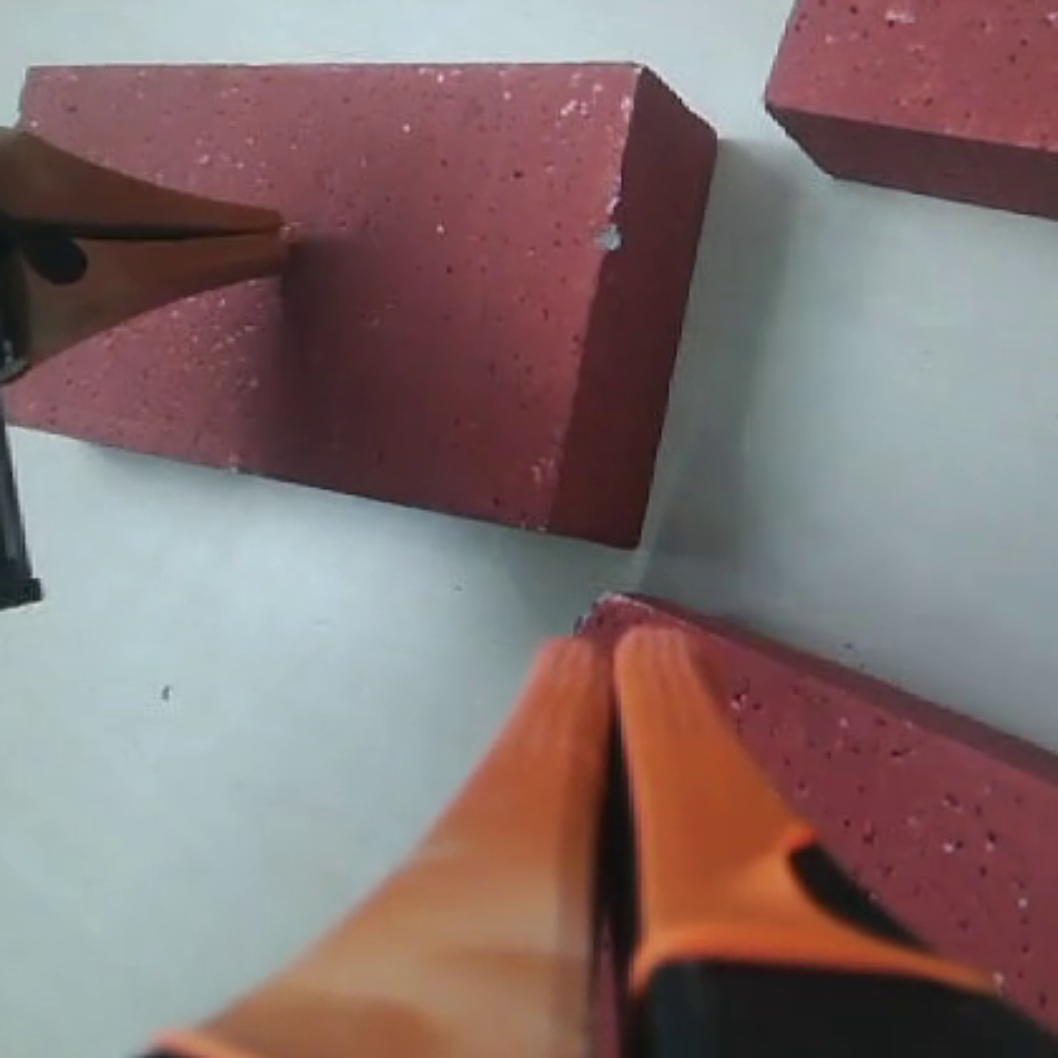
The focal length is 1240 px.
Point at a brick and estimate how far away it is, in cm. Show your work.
Location: (463, 344)
Endpoints: (300, 481), (380, 67)
Size in pixels = sqrt((380 - 300)**2 + (481 - 67)**2) = 422 px
Physical size ~ 11.1 cm
Depth = focal length * physical size / size in pixels = 1240 * 11.1 / 422 = 32.6 cm
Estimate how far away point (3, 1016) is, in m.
0.413
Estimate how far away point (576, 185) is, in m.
0.296
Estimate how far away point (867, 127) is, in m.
0.284
